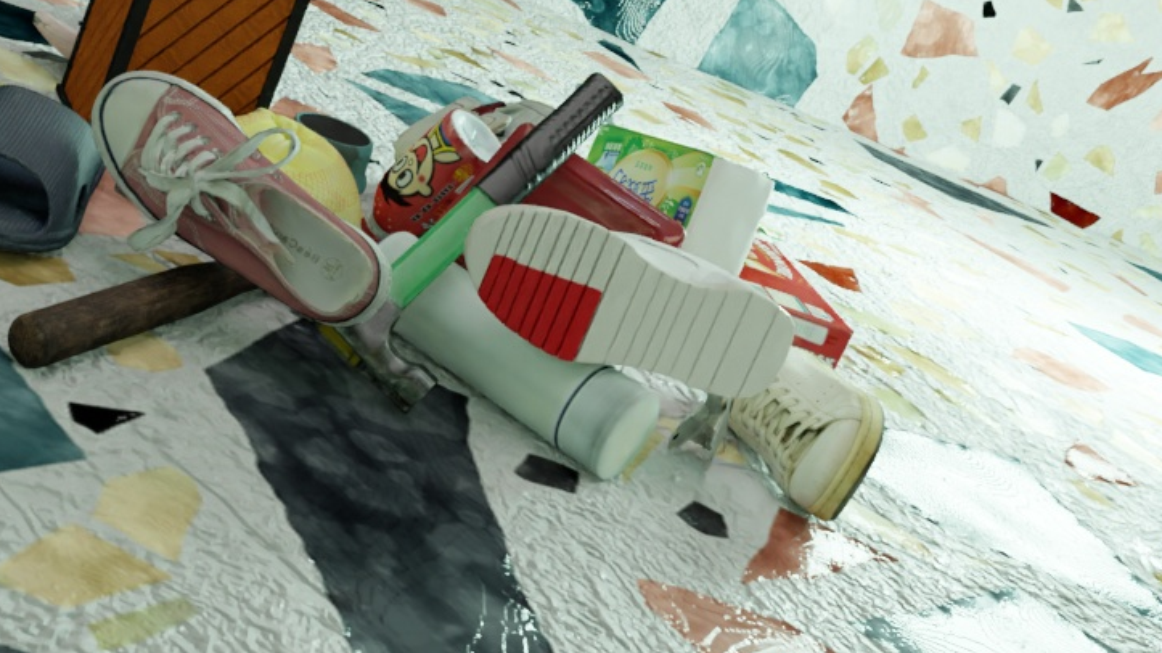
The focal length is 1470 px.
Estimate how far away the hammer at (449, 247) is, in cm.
102.2
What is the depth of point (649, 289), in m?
0.94
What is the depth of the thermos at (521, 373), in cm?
101.2
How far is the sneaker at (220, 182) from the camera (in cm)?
91.5
